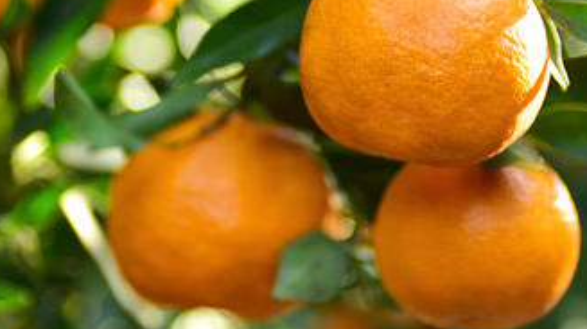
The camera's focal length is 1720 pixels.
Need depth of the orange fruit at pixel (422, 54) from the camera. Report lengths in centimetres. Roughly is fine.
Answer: 47 cm
